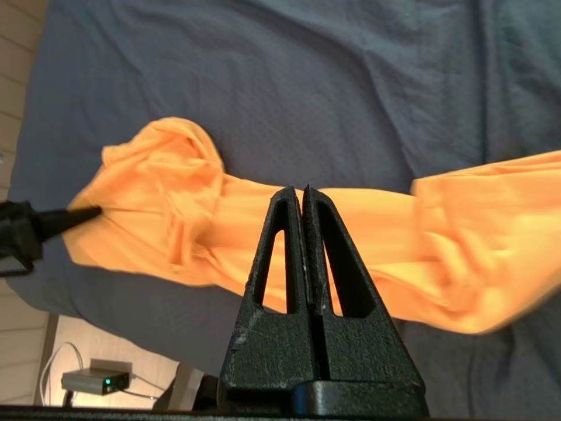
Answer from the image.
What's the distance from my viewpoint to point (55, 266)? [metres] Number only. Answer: 0.530
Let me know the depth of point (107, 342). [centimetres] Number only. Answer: 134.7
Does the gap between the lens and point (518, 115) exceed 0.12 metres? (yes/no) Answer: yes
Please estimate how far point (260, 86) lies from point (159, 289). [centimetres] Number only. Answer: 25.6
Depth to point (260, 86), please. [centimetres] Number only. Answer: 41.6
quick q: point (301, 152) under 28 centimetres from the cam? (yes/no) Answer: no
